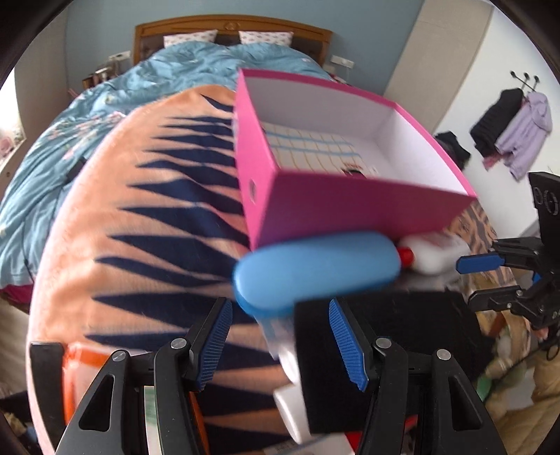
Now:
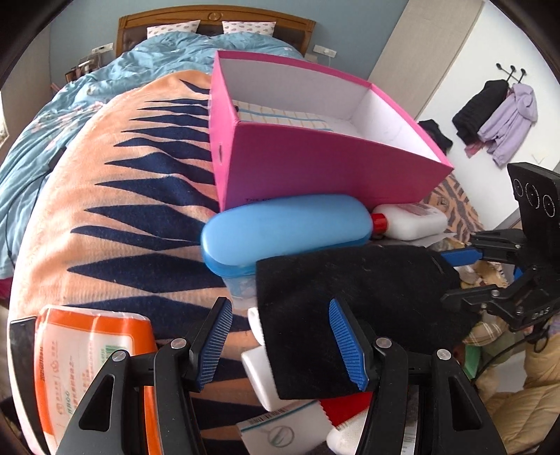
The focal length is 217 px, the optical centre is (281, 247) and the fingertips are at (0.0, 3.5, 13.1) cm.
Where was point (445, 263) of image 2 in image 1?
[464, 305]
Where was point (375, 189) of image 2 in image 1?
[401, 223]
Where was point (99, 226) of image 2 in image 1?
[125, 259]
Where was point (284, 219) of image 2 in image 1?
[316, 261]
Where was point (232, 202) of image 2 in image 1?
[265, 240]
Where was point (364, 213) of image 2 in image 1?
[392, 251]
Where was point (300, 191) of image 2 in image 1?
[331, 230]
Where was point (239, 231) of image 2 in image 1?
[273, 274]
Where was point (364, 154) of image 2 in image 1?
[392, 193]
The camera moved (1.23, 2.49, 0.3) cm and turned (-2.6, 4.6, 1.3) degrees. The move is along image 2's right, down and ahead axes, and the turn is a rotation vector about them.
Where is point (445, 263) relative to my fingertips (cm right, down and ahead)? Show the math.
Match in image 1: (464, 305)
Lens distortion: too large to triangulate
Depth by eye ~ 16.0 cm
Right of the camera ~ 15.3 cm
Down from the camera ~ 1.5 cm
Offset = (right, down, depth) - fingertips = (15.3, 1.5, 16.0) - (0.0, 3.5, 13.1) = (15.3, -2.0, 2.9) cm
Between the fingers? no
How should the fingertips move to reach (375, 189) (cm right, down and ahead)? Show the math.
Match in image 1: (401, 223)
Lens distortion: too large to triangulate
Depth by eye ~ 21.8 cm
Right of the camera ~ 10.4 cm
Down from the camera ~ -6.4 cm
Offset = (right, down, depth) - fingertips = (10.4, -6.4, 21.8) - (0.0, 3.5, 13.1) = (10.4, -9.9, 8.7) cm
Between the fingers? no
